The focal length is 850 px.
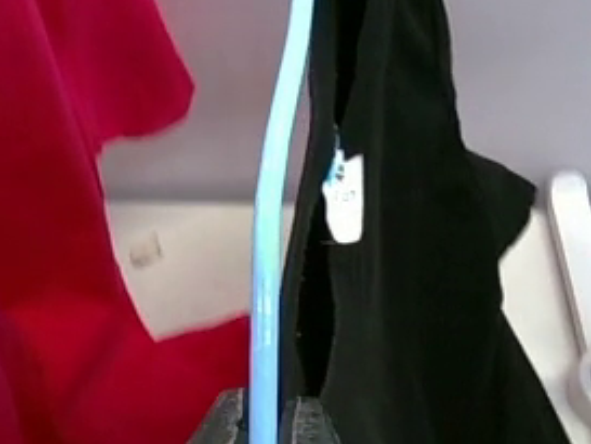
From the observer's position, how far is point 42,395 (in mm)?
527

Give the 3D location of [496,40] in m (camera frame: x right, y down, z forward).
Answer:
(0.137, -0.122, 0.590)

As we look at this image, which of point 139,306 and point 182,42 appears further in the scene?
point 139,306

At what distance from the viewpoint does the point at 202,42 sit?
1.971 ft

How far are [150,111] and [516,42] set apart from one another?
0.25 m

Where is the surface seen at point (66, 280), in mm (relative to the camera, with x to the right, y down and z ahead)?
(-138, 36, 514)

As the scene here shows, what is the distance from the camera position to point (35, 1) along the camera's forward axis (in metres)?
0.43

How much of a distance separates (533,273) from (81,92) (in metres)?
0.36

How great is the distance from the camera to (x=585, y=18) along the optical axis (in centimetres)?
57.2

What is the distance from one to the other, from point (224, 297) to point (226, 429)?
0.54m

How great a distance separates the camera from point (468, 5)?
1.867 ft

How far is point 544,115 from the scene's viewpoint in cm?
64.1

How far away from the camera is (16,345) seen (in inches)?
19.35

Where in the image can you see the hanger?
[276, 115]

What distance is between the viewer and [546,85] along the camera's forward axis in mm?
618

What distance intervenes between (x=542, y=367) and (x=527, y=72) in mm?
210

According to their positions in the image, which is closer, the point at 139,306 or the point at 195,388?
the point at 195,388
